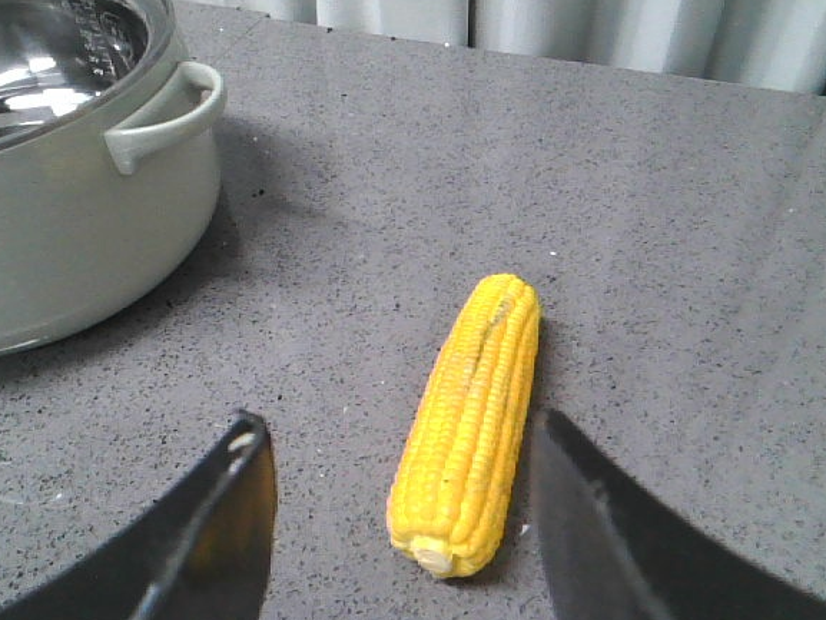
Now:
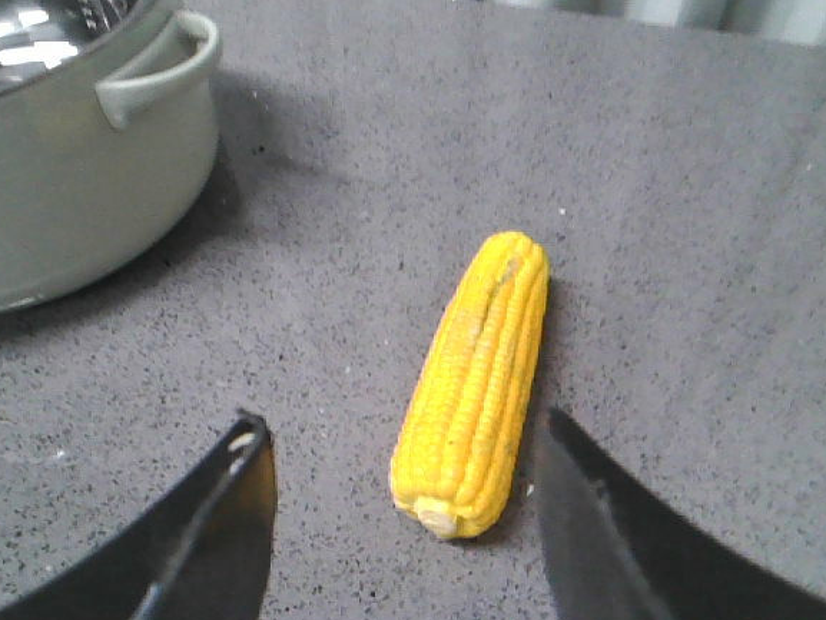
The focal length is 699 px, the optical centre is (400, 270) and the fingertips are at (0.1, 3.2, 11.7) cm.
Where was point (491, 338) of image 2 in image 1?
[485, 378]
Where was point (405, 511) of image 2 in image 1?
[402, 551]
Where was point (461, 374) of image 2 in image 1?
[455, 413]
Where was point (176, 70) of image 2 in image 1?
[183, 118]
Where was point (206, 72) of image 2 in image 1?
[211, 119]
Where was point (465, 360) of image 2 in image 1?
[460, 399]
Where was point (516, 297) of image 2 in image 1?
[508, 337]
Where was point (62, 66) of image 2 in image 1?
[72, 114]
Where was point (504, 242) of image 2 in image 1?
[497, 284]
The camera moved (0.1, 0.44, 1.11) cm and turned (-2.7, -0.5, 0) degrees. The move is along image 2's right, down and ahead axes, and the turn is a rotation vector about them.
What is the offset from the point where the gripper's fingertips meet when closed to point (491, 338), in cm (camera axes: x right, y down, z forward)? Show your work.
In image 1: (485, 378)
Lens distortion: small
Corrected for the turn = (485, 378) rotated by (2.7, 0.5, 0) degrees = (491, 345)
Parallax in y = 345 - 338 = 7 px, too small to triangulate
Depth ~ 30.3 cm
Right of the camera = (x - centre x) * depth / focal length = (491 - 400) * 30.3 / 699 = 3.9 cm
Down from the camera = (y - centre y) * depth / focal length = (338 - 270) * 30.3 / 699 = 2.9 cm
From the fingertips = (right, down, depth) - fingertips = (3.9, 2.9, 30.3) - (0.1, 3.2, 11.7) = (3.8, -0.3, 18.6) cm
Between the fingers? no
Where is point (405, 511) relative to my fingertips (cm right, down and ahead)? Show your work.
In image 1: (402, 551)
Lens distortion: small
Corrected for the turn = (402, 551) rotated by (2.7, 0.5, 0) degrees = (408, 513)
Parallax in x = 408 - 405 = 3 px, too small to triangulate
Depth ~ 28.1 cm
Right of the camera = (x - centre x) * depth / focal length = (405 - 400) * 28.1 / 699 = 0.2 cm
Down from the camera = (y - centre y) * depth / focal length = (511 - 270) * 28.1 / 699 = 9.7 cm
From the fingertips = (right, down, depth) - fingertips = (0.2, 9.7, 28.1) - (0.1, 3.2, 11.7) = (0.1, 6.5, 16.4) cm
Between the fingers? no
